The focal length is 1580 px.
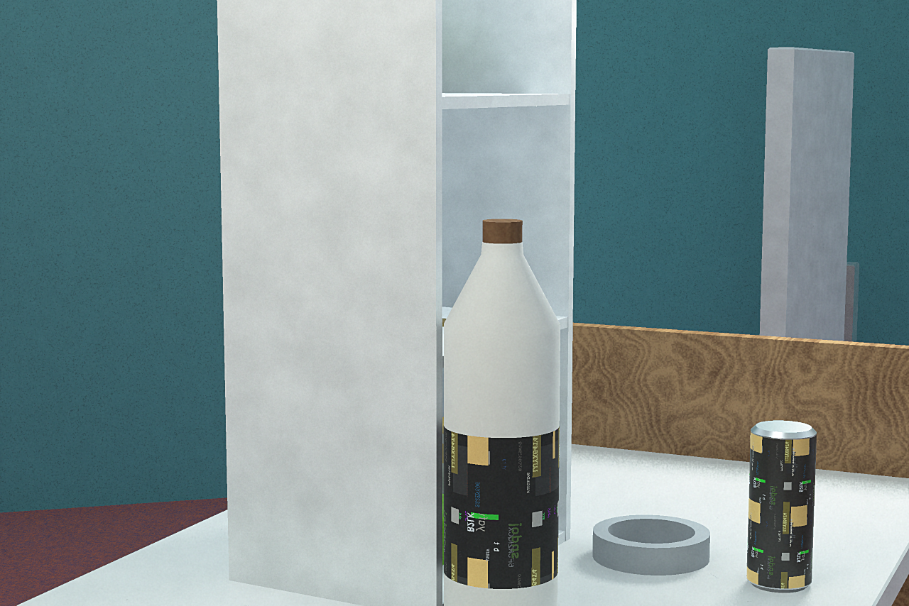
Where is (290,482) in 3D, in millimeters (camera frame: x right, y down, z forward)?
(-132, 145, 1274)

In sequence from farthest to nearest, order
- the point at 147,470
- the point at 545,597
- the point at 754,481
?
the point at 147,470, the point at 754,481, the point at 545,597

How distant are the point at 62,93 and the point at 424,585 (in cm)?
291.2

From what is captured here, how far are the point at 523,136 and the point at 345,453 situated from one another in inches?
13.45

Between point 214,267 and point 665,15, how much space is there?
138.4 cm

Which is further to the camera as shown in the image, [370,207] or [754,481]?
[754,481]

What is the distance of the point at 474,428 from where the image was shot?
116.0cm

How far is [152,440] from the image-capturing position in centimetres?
405.4

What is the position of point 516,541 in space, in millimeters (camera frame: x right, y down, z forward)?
(46, 177, 1168)

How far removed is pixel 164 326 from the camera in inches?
158.33

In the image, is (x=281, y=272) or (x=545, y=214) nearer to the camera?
(x=281, y=272)

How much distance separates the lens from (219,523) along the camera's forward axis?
1486mm

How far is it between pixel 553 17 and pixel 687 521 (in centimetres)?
46.2

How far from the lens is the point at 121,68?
12.816 feet

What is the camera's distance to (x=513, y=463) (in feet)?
3.801

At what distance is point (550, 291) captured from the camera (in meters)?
1.405

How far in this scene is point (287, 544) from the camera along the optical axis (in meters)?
1.284

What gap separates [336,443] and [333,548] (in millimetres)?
86

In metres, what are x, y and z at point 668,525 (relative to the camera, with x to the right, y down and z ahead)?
(0.192, 0.199, 1.411)

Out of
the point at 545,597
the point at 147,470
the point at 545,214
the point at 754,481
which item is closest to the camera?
the point at 545,597

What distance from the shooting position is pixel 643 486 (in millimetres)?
1621

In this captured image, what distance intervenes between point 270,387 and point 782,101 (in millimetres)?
2124
